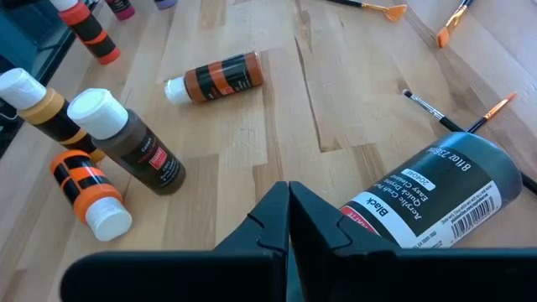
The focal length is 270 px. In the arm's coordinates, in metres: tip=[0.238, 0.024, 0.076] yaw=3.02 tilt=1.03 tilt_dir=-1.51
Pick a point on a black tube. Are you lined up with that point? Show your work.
Black tube: pixel (436, 197)
Where the gripper would land if lowered straight down: (321, 255)
Gap right in the image ≈ 0.063 m
Gap up in the image ≈ 0.010 m
Image right, in the arm's axes = (cos(yaw), sin(yaw)) = (cos(3.02), sin(3.02)) = (-0.993, 0.121)
Image up, in the arm's axes = (-sin(yaw), cos(yaw)) = (-0.121, -0.993)
Move = gap right × image right + gap up × image up = 0.063 × (-0.993, 0.121) + 0.010 × (-0.121, -0.993) = (-0.064, -0.002) m
Goal = tip + move = (0.238, 0.024) + (-0.064, -0.002) = (0.174, 0.022) m
Length of the move = √((-0.064)² + (-0.002)²) = 0.064 m
Lined up (within 0.02 m)? 0.064 ≥ 0.02, so no
